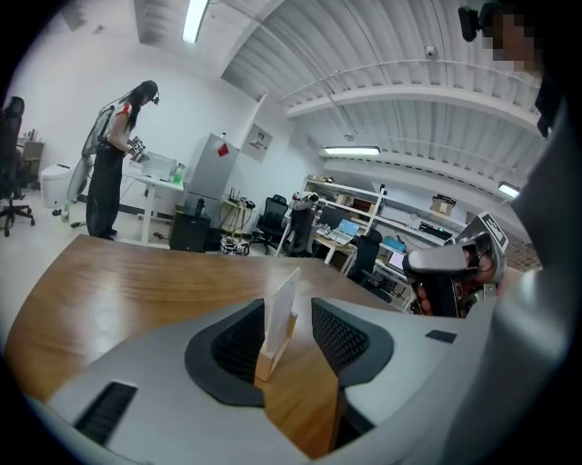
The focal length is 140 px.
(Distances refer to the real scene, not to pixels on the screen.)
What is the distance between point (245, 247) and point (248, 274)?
155.8 cm

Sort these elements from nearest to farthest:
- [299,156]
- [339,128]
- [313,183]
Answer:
[339,128] < [299,156] < [313,183]

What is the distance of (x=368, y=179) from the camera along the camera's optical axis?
3.263m

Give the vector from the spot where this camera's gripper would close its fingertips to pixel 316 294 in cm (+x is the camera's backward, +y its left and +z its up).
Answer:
(-30.5, -8.0, -15.9)

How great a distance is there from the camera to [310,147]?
10.931 ft

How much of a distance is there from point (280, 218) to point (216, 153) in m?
1.729

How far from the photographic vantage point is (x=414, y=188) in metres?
2.415

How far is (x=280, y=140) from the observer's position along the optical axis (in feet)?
8.321

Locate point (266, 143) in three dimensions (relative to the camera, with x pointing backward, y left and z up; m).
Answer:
(-2.381, 0.419, 1.669)

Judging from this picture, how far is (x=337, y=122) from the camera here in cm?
223.1

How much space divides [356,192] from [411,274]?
3.210 meters

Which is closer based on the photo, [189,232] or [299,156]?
[189,232]

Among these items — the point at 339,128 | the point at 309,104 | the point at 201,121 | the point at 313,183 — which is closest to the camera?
the point at 201,121

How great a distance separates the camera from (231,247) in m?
1.713

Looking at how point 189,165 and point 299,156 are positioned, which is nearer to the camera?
point 189,165

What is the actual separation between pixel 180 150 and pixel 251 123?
1.278 metres

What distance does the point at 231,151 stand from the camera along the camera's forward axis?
1.744 meters

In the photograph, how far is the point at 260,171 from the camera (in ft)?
8.321

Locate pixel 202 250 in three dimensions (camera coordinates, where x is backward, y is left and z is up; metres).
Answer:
(-1.591, 1.110, -0.269)

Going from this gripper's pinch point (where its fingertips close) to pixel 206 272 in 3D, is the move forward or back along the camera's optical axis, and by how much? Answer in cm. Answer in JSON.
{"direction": "forward", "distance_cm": 19.4}

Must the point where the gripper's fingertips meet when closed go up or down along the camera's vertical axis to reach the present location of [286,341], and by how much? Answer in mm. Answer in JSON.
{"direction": "down", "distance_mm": 153}

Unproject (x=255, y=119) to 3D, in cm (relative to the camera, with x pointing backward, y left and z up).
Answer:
(-205.5, 58.8, 198.8)

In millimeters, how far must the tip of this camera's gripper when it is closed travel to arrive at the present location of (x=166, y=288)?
264

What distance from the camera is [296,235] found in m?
1.898

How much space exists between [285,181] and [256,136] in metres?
1.175

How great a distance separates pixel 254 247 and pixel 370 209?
2.349 m
